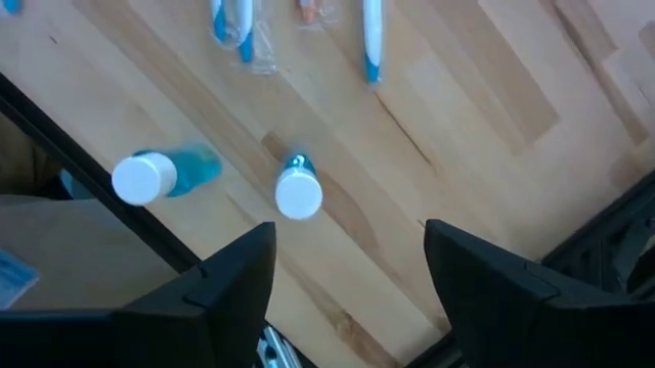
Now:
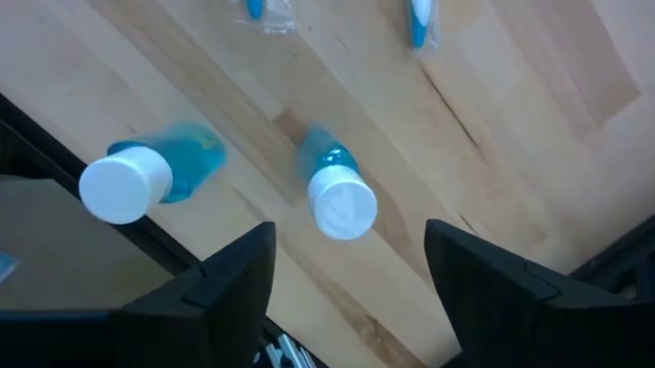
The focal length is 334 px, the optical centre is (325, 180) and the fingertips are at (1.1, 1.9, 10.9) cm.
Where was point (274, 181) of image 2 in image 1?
[261, 190]
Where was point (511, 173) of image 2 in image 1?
[460, 184]
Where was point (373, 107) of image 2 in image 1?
[340, 130]
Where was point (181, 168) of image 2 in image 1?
[184, 171]
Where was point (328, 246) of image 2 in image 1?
[307, 248]
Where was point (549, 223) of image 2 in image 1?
[498, 228]
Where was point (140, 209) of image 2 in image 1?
[153, 194]
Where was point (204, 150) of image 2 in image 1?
[203, 162]
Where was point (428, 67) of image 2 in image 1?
[383, 98]
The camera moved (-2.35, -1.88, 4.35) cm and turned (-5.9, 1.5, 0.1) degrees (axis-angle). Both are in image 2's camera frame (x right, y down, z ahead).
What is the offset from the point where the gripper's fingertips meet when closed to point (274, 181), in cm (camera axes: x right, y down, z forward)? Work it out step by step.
Same point in image 1: (261, 190)
Lens distortion: small
Corrected for the turn = (261, 190) rotated by (5.9, -1.5, -0.1) degrees = (252, 156)
Disparity in y = 156 - 181 = -25 px
Pixels from centre = 156 - 180 = -24 px
Depth = (focal length * move down - pixels from centre * move ahead) / disparity = (334 * (-1.88) - (-24) * 4.35) / (-25) = (-627.92 - (-104.4)) / (-25) = -523.52 / (-25) = 20.9 cm
Right of the camera = (x - centre x) * depth / focal length = (274 - 325) * 20.9 / 334 = -3.2 cm
Down from the camera = (y - centre y) * depth / focal length = (181 - 180) * 20.9 / 334 = 0.1 cm
Offset = (right, down, depth) - fingertips = (-3.2, 0.1, 20.9) - (1.1, 1.9, 10.9) = (-4.3, -1.8, 10.0) cm
Would closing now pinch that exact spot? no
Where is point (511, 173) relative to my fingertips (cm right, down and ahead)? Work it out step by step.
Same point in image 1: (460, 184)
Lens distortion: small
Corrected for the turn = (460, 184) rotated by (5.9, -1.5, -0.1) degrees = (450, 149)
Disparity in x = 450 - 511 = -61 px
Pixels from centre = 450 - 325 = 125 px
Depth = (focal length * move right - pixels from centre * move ahead) / disparity = (334 * (-2.35) - 125 * 4.35) / (-61) = (-784.9 - 543.75) / (-61) = -1328.65 / (-61) = 21.8 cm
Right of the camera = (x - centre x) * depth / focal length = (511 - 325) * 21.8 / 334 = 12.1 cm
Down from the camera = (y - centre y) * depth / focal length = (173 - 180) * 21.8 / 334 = -0.5 cm
Offset = (right, down, depth) - fingertips = (12.1, -0.5, 21.8) - (1.1, 1.9, 10.9) = (11.0, -2.4, 10.9) cm
Would closing now pinch that exact spot? no
